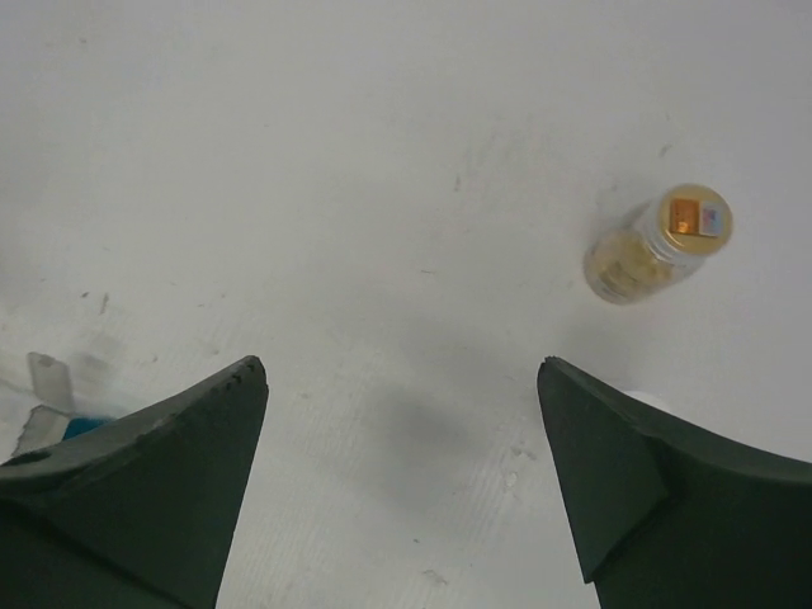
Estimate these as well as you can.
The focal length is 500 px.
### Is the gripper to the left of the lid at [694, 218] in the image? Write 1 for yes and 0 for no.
1

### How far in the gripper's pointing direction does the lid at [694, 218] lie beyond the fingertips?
4.3 inches.

